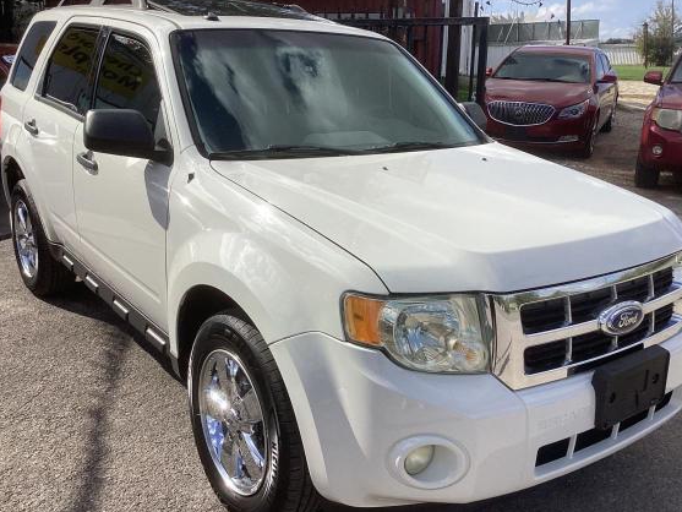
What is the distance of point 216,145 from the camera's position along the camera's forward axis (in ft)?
9.77

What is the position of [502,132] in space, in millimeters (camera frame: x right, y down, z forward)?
(2348, -1787, 10936)

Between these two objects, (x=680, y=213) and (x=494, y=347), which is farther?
(x=680, y=213)

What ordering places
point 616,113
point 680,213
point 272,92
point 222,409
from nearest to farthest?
point 222,409 < point 272,92 < point 680,213 < point 616,113

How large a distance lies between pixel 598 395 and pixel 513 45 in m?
33.1

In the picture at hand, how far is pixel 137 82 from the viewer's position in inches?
136

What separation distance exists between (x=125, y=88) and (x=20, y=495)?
184 cm

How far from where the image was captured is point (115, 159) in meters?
3.41

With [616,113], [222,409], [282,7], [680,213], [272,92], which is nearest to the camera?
[222,409]

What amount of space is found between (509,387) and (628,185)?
326 inches

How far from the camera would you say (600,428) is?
2.33m

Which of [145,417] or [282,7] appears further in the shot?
[282,7]

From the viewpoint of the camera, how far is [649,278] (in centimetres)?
248

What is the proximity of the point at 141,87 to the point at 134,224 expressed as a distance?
0.64m

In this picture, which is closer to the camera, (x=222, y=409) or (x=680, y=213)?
(x=222, y=409)

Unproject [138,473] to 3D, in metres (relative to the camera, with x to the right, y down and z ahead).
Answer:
(-0.81, 0.88, 3.04)

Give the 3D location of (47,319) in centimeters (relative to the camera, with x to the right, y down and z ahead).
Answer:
(-182, 39, 467)

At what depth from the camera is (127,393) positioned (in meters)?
3.72

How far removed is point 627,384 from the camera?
2353mm

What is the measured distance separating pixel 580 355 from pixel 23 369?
9.65ft

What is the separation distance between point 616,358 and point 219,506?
5.02 feet

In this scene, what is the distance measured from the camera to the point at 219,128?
3045 millimetres

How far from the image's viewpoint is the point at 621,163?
38.0 feet
